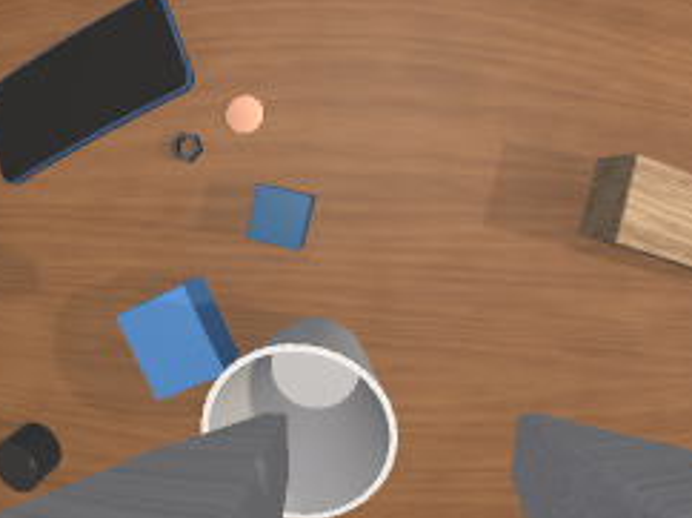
Query: what is distance of the phone near x=87, y=87 to the camera
Report lengths in centimetres. Round it. Spell it out.
Result: twenty-nine centimetres
Query: Say the depth of the cup near x=318, y=413. Report lengths in centimetres. Round it. Spell it out.
Result: thirty-one centimetres
Query: Let me know the depth of the block near x=178, y=339. Report lengths in centimetres. Round it. Spell it out.
Result: twenty-eight centimetres
Query: camera to the cylinder near x=27, y=456 distance pls
Report lengths in centimetres. Round it. Spell it out.
Result: twenty-nine centimetres
Query: Please estimate how far the coin near x=244, y=115 lies from the block near x=178, y=339. Report lengths in centimetres. Round it. Spell it out.
Result: thirteen centimetres
Query: What's the 3D distance the nut near x=195, y=147 to the cup near x=318, y=413? Report lengths in centimetres. Round it. Spell it out.
Result: seventeen centimetres
